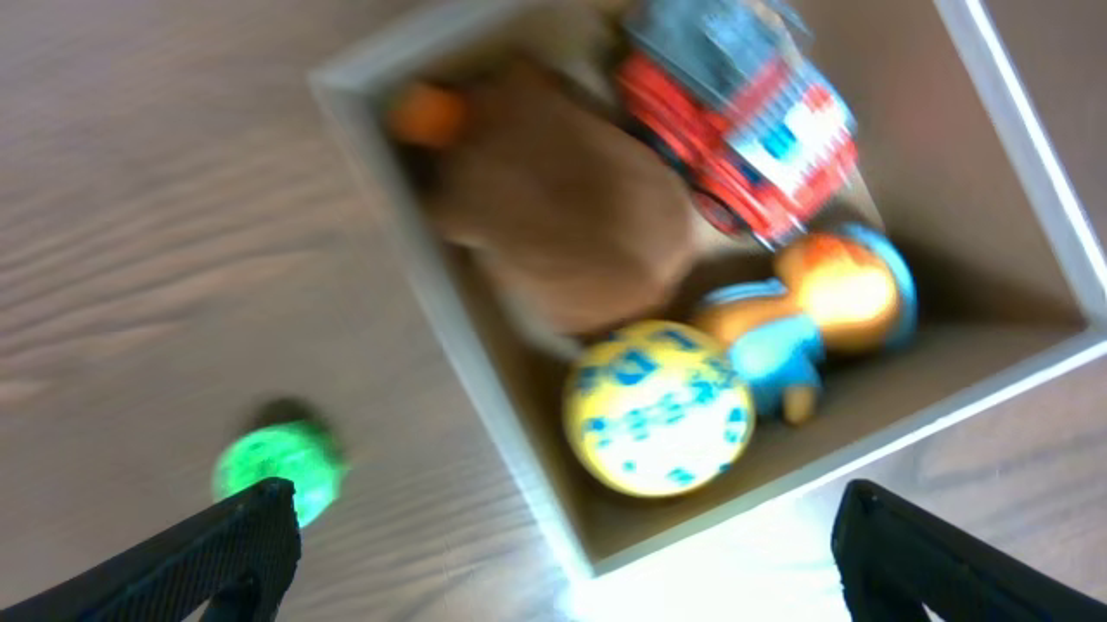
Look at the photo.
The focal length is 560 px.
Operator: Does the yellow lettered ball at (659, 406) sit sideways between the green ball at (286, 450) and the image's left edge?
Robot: no
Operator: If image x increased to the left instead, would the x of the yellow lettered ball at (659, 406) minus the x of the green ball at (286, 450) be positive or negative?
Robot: negative
